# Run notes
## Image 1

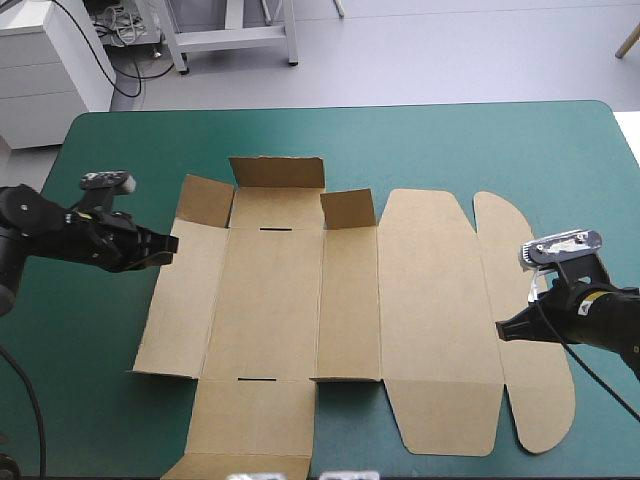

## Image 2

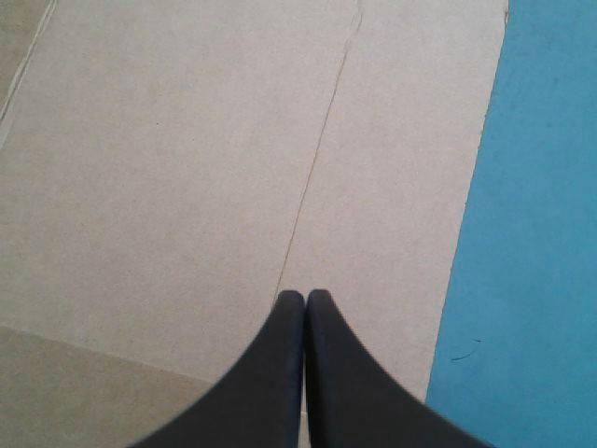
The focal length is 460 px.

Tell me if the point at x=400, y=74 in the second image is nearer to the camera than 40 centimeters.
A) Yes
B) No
A)
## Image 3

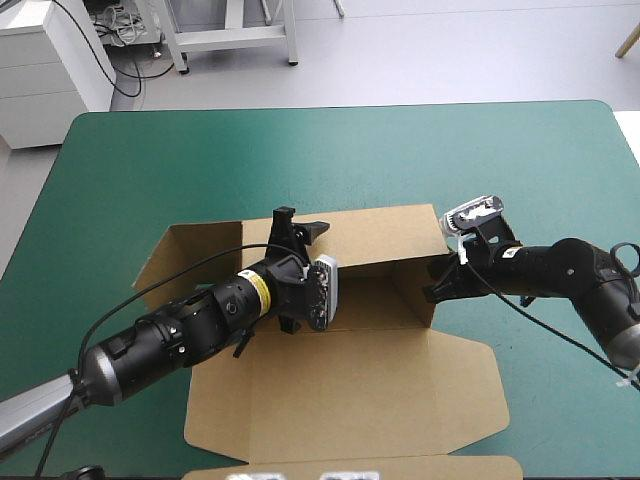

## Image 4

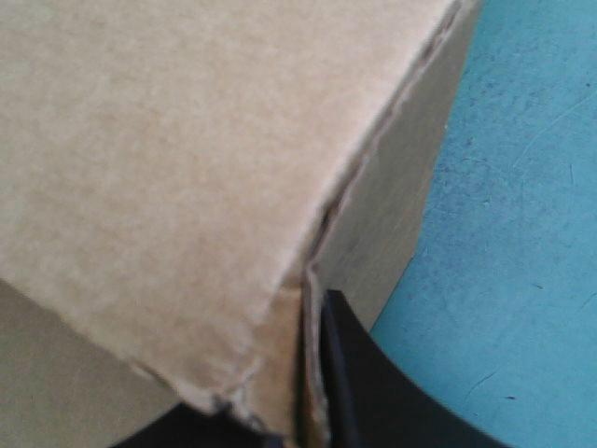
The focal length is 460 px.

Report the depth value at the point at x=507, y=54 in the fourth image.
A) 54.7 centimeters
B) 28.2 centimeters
B)
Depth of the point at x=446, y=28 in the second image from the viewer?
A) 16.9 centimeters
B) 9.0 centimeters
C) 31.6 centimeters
C)
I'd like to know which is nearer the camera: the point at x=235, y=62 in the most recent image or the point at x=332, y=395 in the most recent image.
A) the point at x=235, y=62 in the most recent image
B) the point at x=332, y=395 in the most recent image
B)
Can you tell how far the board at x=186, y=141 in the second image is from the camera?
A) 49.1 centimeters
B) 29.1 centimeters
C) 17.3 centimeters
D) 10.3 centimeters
B)
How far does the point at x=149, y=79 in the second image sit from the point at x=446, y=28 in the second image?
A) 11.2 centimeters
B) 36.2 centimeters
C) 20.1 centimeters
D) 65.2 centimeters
C)
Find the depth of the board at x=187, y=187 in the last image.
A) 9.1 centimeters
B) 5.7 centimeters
A)
